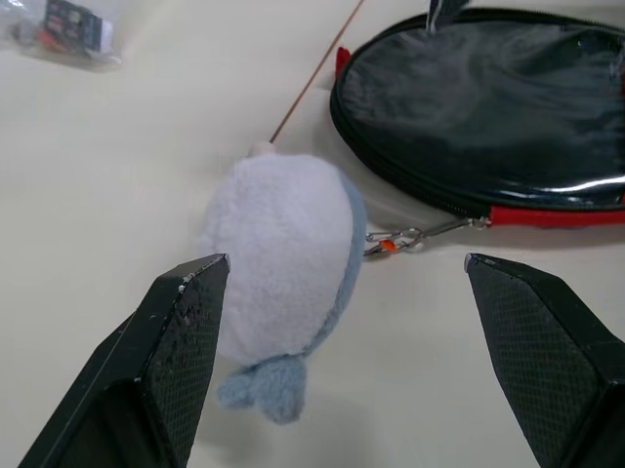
camera range to the surface at (280, 259)	12.6cm
sensor-to-surface at (415, 151) distance	20.3cm
the surface at (192, 283) distance from viewpoint	7.6cm
